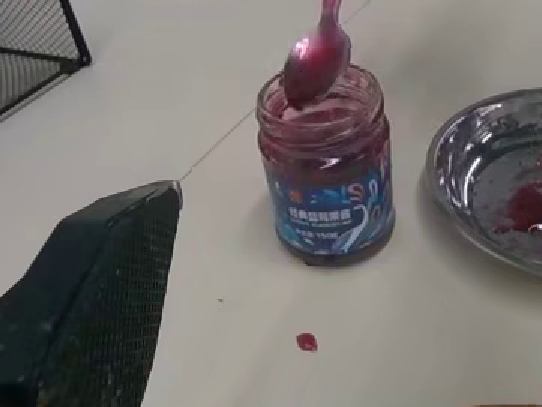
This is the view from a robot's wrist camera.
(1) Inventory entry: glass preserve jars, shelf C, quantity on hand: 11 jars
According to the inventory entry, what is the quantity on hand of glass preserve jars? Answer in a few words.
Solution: 11 jars
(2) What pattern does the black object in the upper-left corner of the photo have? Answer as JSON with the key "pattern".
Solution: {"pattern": "mesh"}
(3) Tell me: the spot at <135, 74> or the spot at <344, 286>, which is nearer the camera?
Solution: the spot at <344, 286>
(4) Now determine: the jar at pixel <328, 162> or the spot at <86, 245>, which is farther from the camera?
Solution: the jar at pixel <328, 162>
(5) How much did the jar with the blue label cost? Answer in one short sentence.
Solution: The photo can't tell us what the jar cost.
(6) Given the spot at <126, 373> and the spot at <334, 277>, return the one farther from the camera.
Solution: the spot at <334, 277>
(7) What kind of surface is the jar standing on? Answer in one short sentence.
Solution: It is standing on a plain, whitish flat surface.
